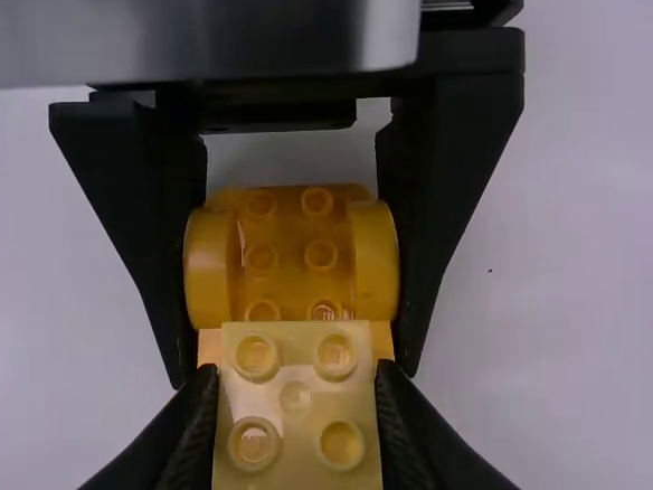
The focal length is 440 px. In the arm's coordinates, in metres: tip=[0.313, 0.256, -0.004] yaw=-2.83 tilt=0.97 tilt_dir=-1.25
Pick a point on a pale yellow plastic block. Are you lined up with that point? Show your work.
Pale yellow plastic block: pixel (296, 429)
Spot straight below the gripper: (299, 387)
Offset right in the image ≈ -0.001 m
Offset up in the image ≈ -0.008 m
Image right, in the arm's axes = (cos(yaw), sin(yaw)) = (cos(-2.83), sin(-2.83)) = (-0.952, -0.307)
Image up, in the arm's axes = (-sin(yaw), cos(yaw)) = (0.307, -0.952)
Move = offset right * image right + offset up * image up = -0.001 * (-0.952, -0.307) + (-0.008) * (0.307, -0.952) = (-0.002, 0.008) m
New position = tip + move = (0.313, 0.256) + (-0.002, 0.008) = (0.311, 0.264) m
Distance to move = sqrt((-0.002)^2 + 0.008^2) = 0.008 m
Lined up (within 0.02 m)? 0.008 < 0.02, so yes
